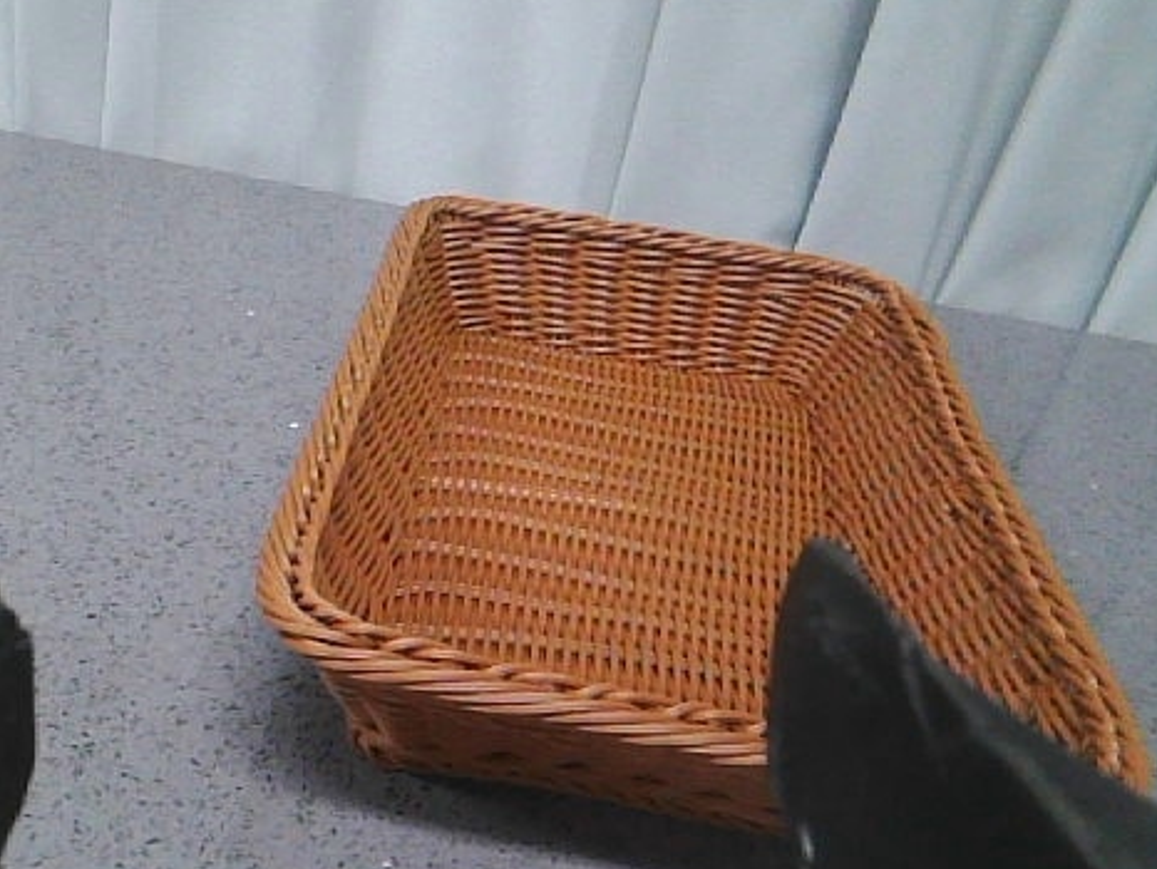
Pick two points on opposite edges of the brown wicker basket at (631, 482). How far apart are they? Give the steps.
Real span: about 24.6 cm
Opposite edges: (301, 456), (1071, 593)
Span in the image = sqrt((1071 - 301)^2 + (593 - 456)^2) = 782 px
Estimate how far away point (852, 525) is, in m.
0.488
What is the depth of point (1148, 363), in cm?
72.9
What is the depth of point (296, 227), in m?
0.704
